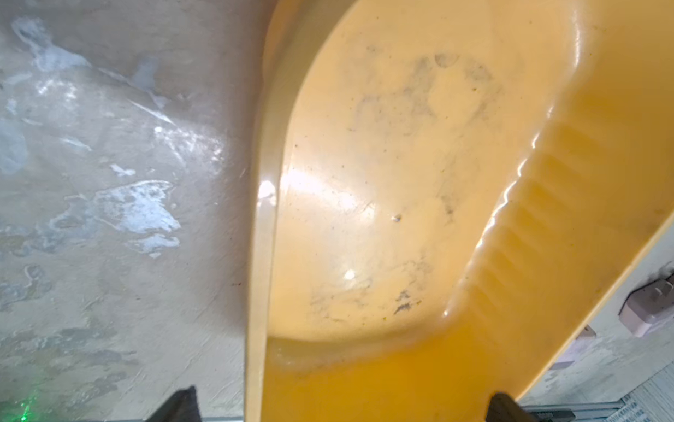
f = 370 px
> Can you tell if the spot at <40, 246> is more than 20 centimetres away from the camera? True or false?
False
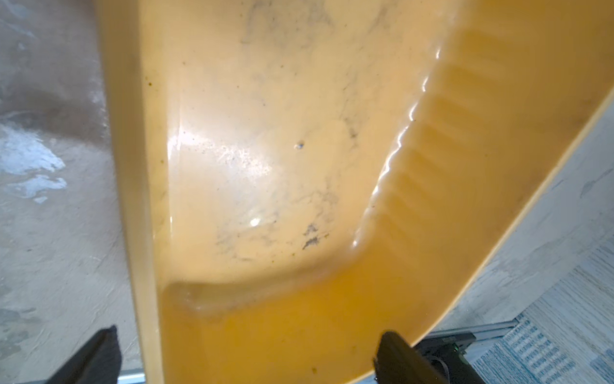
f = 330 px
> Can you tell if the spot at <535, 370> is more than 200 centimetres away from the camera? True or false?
False
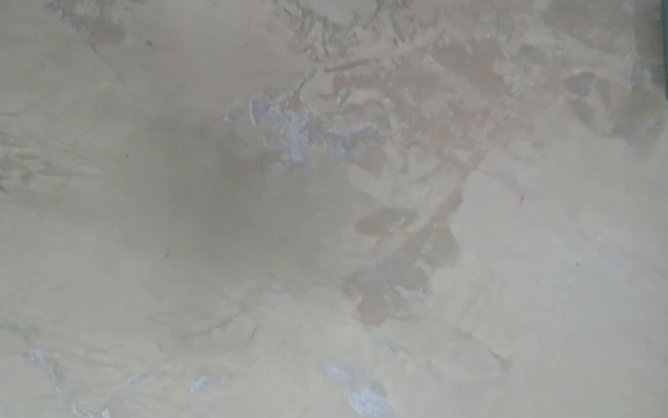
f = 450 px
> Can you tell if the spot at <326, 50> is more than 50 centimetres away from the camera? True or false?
False
